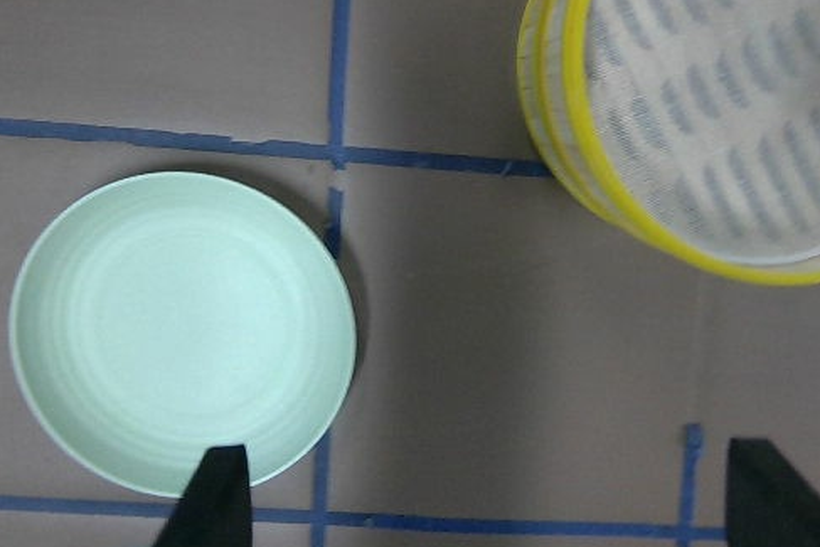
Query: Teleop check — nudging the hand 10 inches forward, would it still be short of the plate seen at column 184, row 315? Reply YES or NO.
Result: YES
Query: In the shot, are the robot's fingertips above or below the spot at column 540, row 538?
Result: above
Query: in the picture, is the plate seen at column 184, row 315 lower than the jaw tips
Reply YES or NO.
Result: NO
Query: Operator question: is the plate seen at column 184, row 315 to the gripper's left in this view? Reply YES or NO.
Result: YES
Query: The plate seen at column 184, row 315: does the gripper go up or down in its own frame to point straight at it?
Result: down
